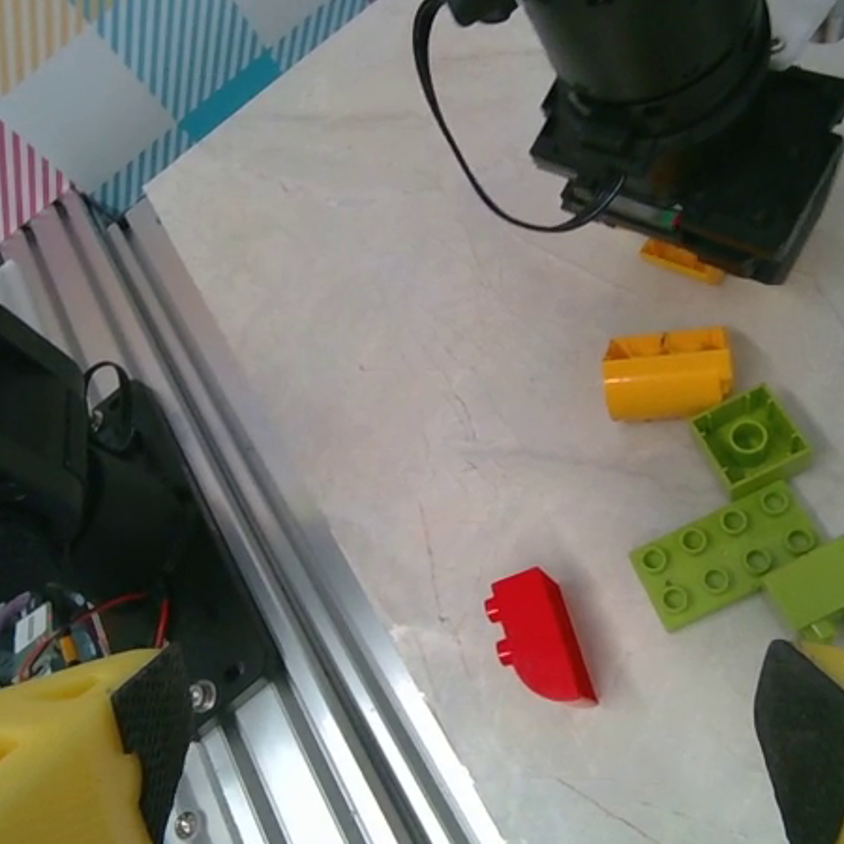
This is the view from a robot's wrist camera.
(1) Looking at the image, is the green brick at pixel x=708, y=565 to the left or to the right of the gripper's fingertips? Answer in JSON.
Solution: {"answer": "right"}
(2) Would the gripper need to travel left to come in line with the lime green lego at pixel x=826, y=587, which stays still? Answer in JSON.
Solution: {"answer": false}
